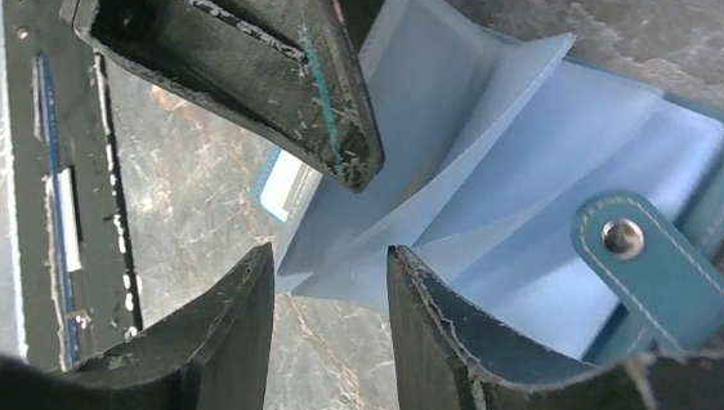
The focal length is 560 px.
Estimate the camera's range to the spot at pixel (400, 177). About 17.5 centimetres from the camera.
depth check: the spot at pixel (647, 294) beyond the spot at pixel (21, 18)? no
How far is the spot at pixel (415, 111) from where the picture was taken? About 17.8 centimetres from the camera.
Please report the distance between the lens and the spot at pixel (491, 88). Depth: 18.3 centimetres.
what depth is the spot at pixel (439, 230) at About 17.9 centimetres from the camera.
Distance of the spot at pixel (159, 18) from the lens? Roughly 14.1 centimetres from the viewpoint.
